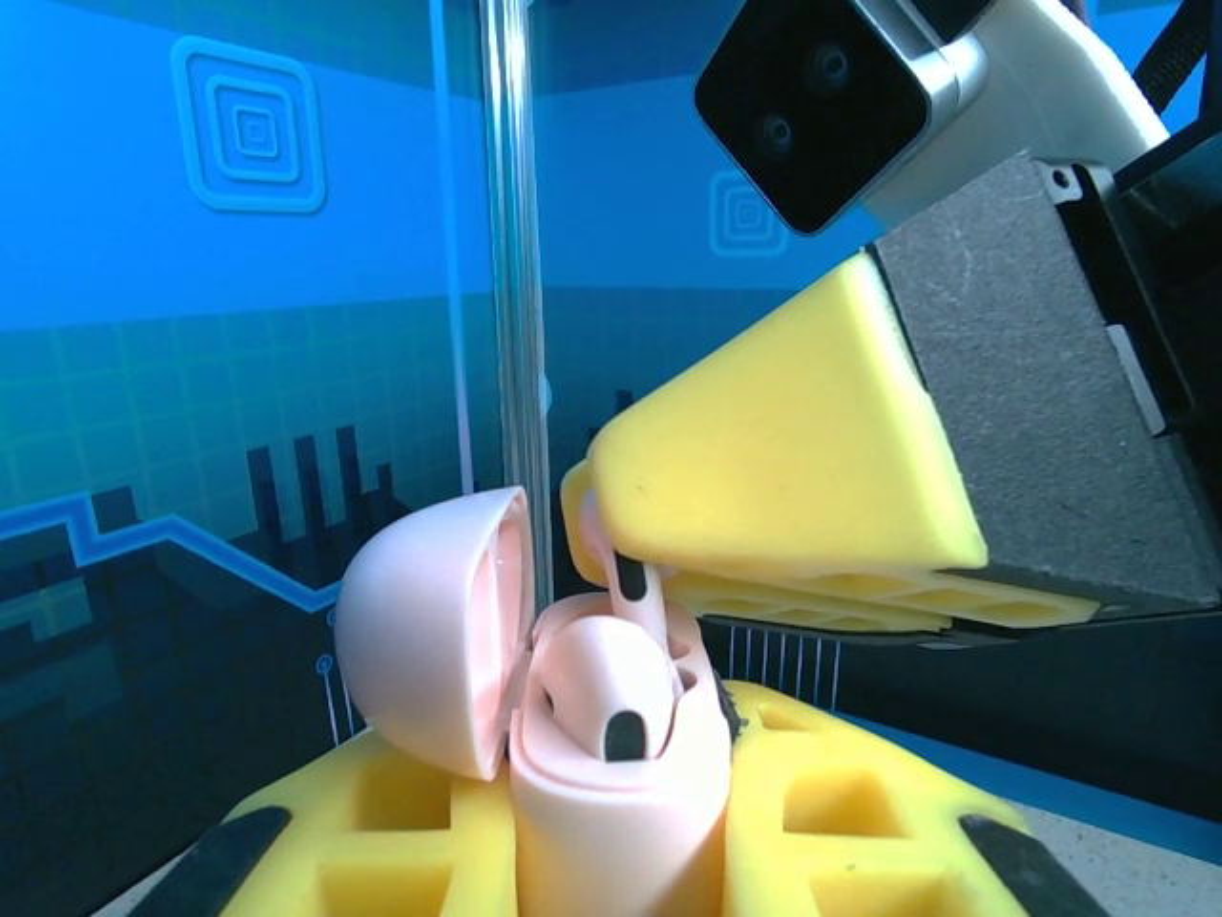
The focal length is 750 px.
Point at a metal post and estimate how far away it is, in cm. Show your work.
Location: (508, 268)
Endpoints: (495, 305), (541, 303)
Apparent span = sqrt((541 - 495)^2 + (305 - 303)^2) = 46 px
Physical span: about 4.9 cm
Depth = focal length * physical span / apparent span = 750 * 4.9 / 46 = 79.9 cm
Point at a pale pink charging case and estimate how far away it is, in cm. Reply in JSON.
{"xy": [611, 803], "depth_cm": 6.3}
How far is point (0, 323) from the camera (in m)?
0.440
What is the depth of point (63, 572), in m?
0.482
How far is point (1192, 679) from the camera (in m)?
0.581
